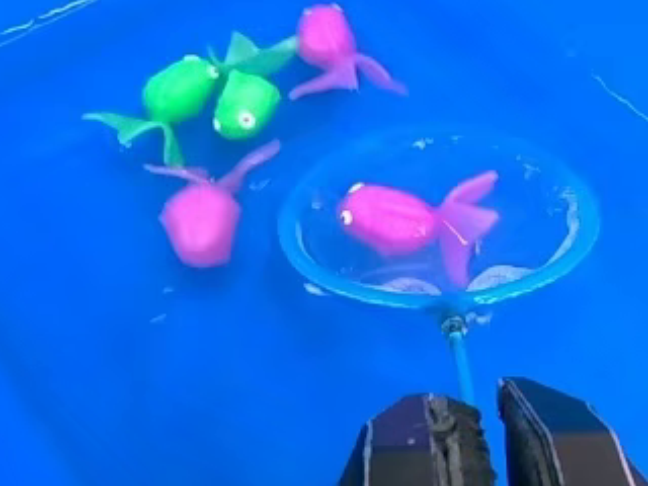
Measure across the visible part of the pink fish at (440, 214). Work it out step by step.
True size: about 3.3 cm
Opposite edges: (359, 182), (487, 234)
Apparent size = sqrt((487 - 359)^2 + (234 - 182)^2) = 138 px
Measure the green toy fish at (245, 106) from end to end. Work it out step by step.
True size: about 1.9 cm
Opposite edges: (232, 138), (258, 77)
Apparent size = sqrt((258 - 232)^2 + (138 - 77)^2) = 66 px
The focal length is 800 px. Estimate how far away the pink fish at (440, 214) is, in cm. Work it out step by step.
Depth = focal length * true size / apparent size = 800 * 3.3 / 138 = 19.1 cm
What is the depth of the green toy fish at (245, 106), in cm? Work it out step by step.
Depth = focal length * true size / apparent size = 800 * 1.9 / 66 = 23.0 cm
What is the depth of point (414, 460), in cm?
7.3
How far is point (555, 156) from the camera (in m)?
0.209
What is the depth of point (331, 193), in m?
0.203
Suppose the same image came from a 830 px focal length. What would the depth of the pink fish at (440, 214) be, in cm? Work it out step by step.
Depth = focal length * true size / apparent size = 830 * 3.3 / 138 = 19.8 cm
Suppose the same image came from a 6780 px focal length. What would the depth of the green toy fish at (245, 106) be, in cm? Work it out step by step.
Depth = focal length * true size / apparent size = 6780 * 1.9 / 66 = 195.2 cm
